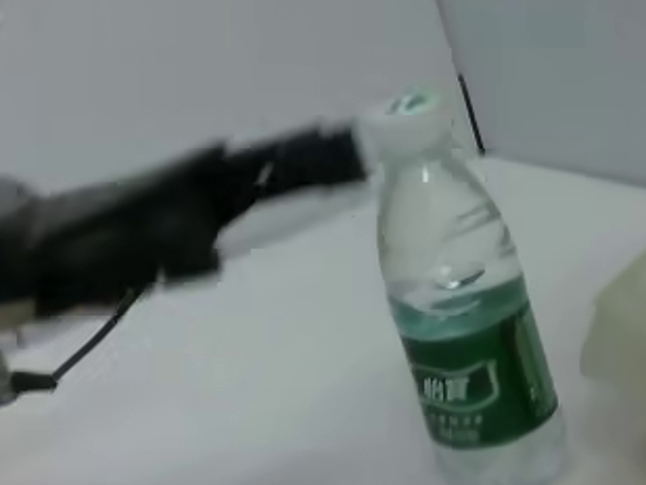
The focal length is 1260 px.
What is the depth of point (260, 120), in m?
1.008
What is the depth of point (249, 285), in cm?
92.9
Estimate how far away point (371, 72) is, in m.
1.041
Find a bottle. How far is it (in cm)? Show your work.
Position in the image: (454, 283)
Opposite edges: (393, 315), (524, 279)
Size in pixels = sqrt((524 - 393)**2 + (315 - 279)**2) = 136 px
Real size ~ 5.8 cm
Depth = focal length * real size / size in pixels = 1260 * 5.8 / 136 = 53.7 cm
